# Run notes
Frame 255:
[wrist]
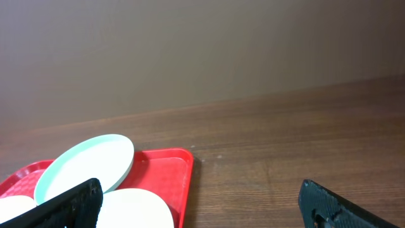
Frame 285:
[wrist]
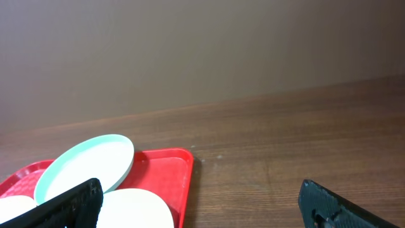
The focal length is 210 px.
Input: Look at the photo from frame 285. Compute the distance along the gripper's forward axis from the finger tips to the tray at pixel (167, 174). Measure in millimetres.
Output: 219
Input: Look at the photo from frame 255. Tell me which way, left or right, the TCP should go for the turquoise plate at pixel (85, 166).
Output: left
